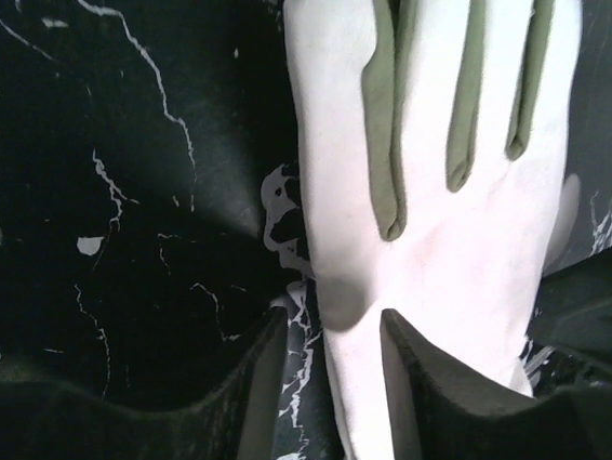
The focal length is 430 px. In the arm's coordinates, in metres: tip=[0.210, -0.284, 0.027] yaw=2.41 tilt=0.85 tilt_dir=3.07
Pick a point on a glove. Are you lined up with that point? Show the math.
Glove: pixel (431, 107)
Where the gripper would land if it went straight down: (333, 316)
Gap right in the image ≈ 0.033 m
Gap up in the image ≈ 0.068 m
Image right, in the arm's axes = (cos(yaw), sin(yaw)) = (cos(2.41), sin(2.41)) = (-0.744, 0.668)
Image up, in the arm's axes = (-sin(yaw), cos(yaw)) = (-0.668, -0.744)
Move = gap right × image right + gap up × image up = 0.033 × (-0.744, 0.668) + 0.068 × (-0.668, -0.744) = (-0.070, -0.029) m
New position = tip + move = (0.210, -0.284) + (-0.070, -0.029) = (0.140, -0.313) m
Length of the move = √((-0.070)² + (-0.029)²) = 0.076 m
Lined up (within 0.02 m)? 0.076 ≥ 0.02, so no
